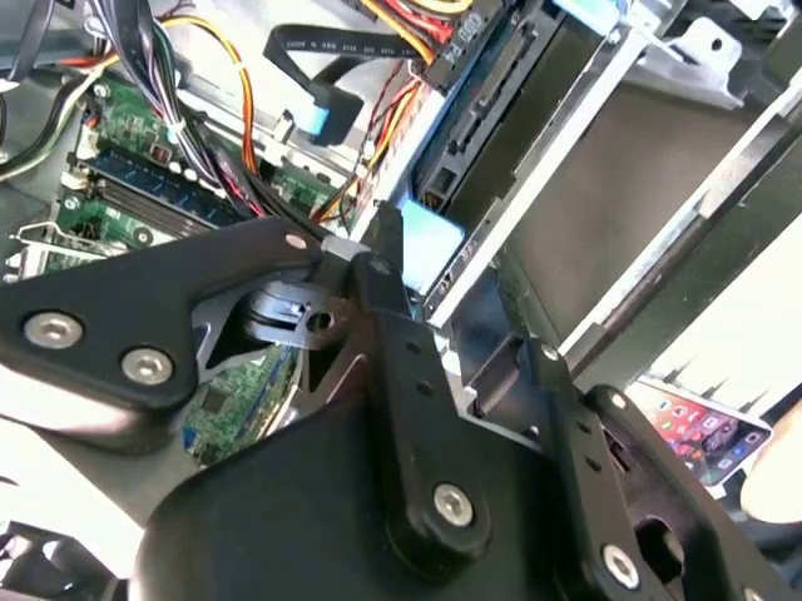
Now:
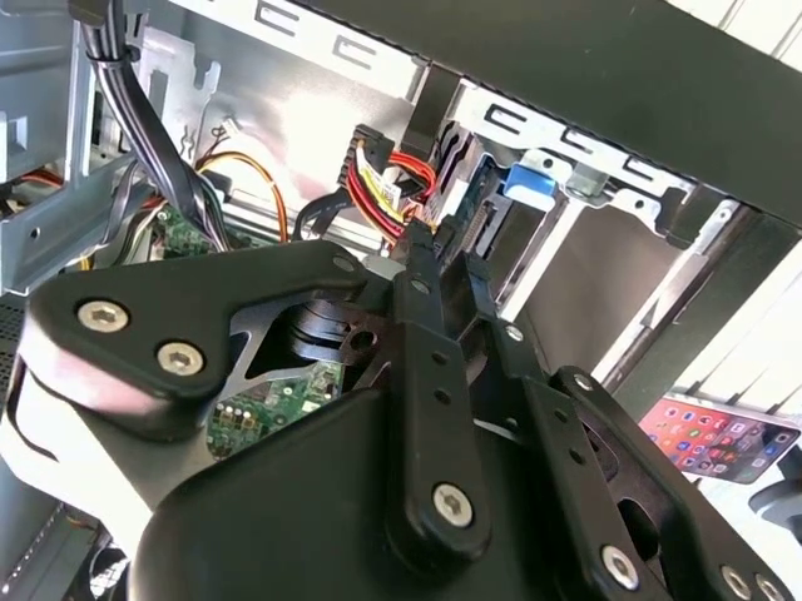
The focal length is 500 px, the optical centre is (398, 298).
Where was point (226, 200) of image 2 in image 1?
[182, 85]
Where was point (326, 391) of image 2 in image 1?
hidden
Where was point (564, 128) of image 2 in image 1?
out of view
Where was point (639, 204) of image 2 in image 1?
[716, 45]
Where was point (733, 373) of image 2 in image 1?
[713, 363]
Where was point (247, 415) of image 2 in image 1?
hidden
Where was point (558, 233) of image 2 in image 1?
[607, 81]
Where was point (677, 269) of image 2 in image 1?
[750, 137]
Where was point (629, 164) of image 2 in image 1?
out of view
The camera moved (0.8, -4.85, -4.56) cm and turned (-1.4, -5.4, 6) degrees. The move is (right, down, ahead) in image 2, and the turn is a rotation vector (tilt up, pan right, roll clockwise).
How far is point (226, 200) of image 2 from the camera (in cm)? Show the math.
Match in image 1: (182, 85)
Lens distortion: small
Without the rotation = (182, 85) rotated by (1.4, 5.4, -6) degrees = (213, 99)
Parallax in y = 99 - 200 = -101 px
Pixels from centre = 99 - 298 = -199 px
Depth = (focal length × move down - pixels from centre × move ahead) / parallax = (500 × (-4.85) - (-199) × (-4.56)) / (-101) = (-2425 - 907.44) / (-101) = -3332.44 / (-101) = 33.0 cm
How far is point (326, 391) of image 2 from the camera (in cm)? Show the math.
Match in image 1: hidden, so can't triangulate
Depth ≈ 39.3 cm
